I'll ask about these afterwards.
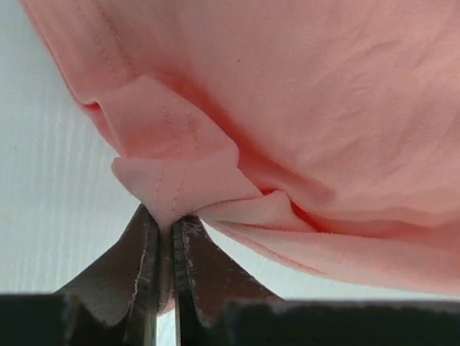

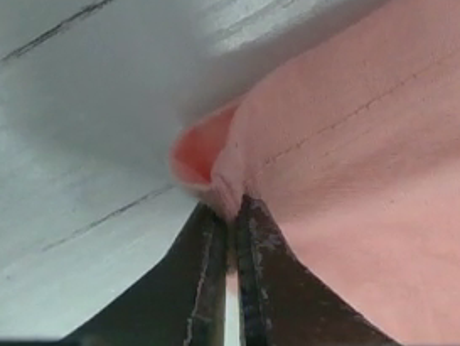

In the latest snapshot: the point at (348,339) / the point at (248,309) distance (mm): 15
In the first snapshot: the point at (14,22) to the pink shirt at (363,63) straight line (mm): 122
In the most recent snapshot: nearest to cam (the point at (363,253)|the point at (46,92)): point at (46,92)
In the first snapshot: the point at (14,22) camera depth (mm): 164
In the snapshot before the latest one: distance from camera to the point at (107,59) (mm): 161
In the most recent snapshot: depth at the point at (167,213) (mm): 160
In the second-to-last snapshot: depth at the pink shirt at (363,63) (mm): 161
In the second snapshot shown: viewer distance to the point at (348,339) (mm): 81
